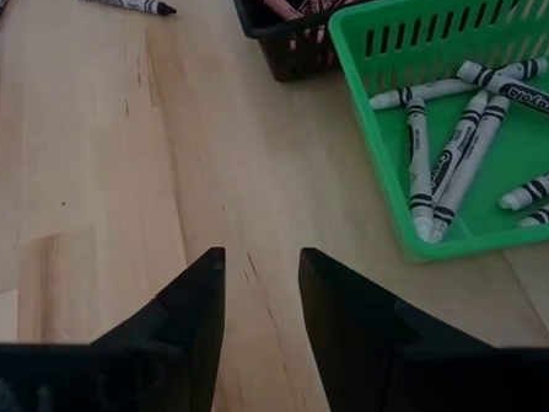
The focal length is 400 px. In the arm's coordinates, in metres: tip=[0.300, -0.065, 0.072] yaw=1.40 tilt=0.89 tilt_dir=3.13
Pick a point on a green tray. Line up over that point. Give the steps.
Green tray: pixel (495, 19)
Going straight down, the gripper lands at: (288, 328)
Offset right in the picture ~ 0.108 m
Offset up in the picture ~ 0.123 m
Picture right, in the arm's axes = (cos(yaw), sin(yaw)) = (cos(1.40), sin(1.40)) = (0.170, 0.985)
Picture up, in the arm's axes = (-sin(yaw), cos(yaw)) = (-0.985, 0.170)
Move = offset right * picture right + offset up * picture up = 0.108 * (0.170, 0.985) + 0.123 * (-0.985, 0.170) = (-0.103, 0.127) m
Target = tip + move = (0.300, -0.065) + (-0.103, 0.127) = (0.197, 0.062) m
Length of the move = sqrt((-0.103)**2 + 0.127**2) = 0.164 m
Lined up to begin with (within 0.02 m)? 0.164 >= 0.02, so no
